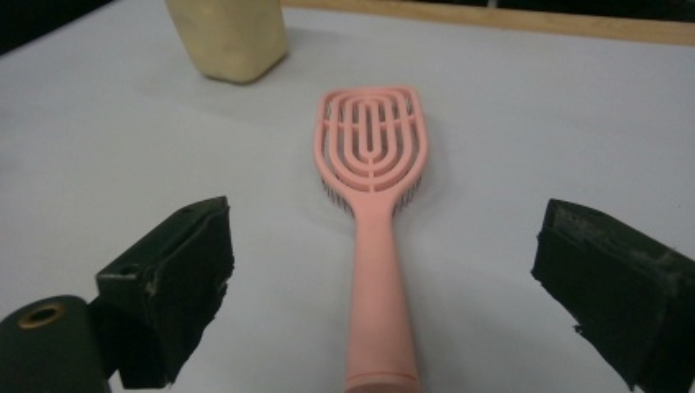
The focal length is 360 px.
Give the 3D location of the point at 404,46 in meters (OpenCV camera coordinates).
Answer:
(0.060, -0.158, 0.375)

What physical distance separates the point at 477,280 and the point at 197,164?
0.733ft

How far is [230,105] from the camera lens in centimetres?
33.6

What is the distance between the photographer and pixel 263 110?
324mm

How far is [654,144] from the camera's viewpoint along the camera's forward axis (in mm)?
242

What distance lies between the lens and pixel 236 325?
19.2 centimetres

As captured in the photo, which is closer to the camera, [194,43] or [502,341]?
[502,341]

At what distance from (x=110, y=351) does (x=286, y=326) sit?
0.433ft

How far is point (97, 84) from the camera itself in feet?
1.305

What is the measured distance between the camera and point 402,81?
0.331 m

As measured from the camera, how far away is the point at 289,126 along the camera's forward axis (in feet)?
0.997

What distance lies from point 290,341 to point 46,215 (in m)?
0.222

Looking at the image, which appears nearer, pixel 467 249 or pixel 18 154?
pixel 467 249

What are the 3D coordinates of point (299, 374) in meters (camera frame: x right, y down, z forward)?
(-0.023, 0.086, 0.172)

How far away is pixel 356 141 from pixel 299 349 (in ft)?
0.434

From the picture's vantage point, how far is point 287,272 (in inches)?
8.26

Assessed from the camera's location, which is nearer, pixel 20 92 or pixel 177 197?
pixel 177 197
